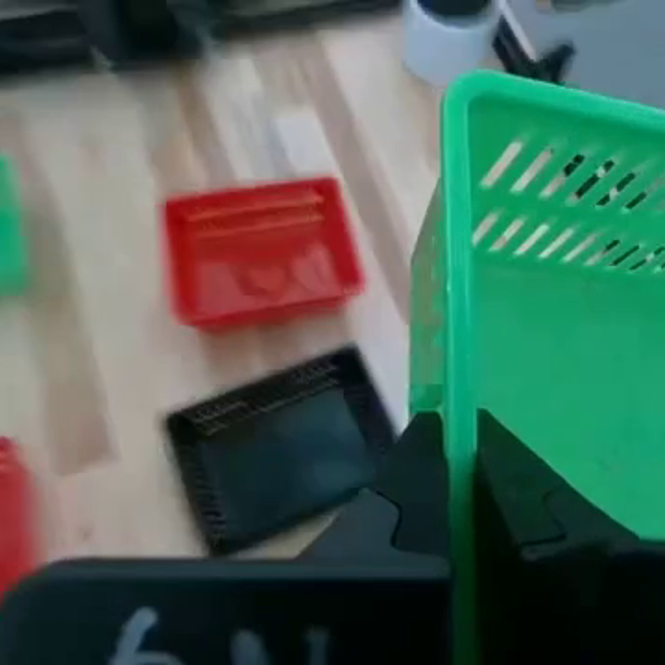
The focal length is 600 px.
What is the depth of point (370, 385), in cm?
46.8
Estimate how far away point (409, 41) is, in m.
0.670
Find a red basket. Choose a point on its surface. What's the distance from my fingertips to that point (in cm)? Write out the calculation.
Where the fingertips would meet: pixel (433, 436), depth ≈ 10.9 cm
Red basket: pixel (259, 241), depth ≈ 55.9 cm
Ahead = object depth - fingertip depth = 55.9 - 10.9 = 45.0 cm
Right of the fingertips ≈ -12.0 cm
Down from the fingertips ≈ -10.7 cm
Total distance = √(ahead² + right² + down²) = √(45.0² + (-12.0)² + (-10.7)²) = 47.8 cm
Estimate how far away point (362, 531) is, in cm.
6.3
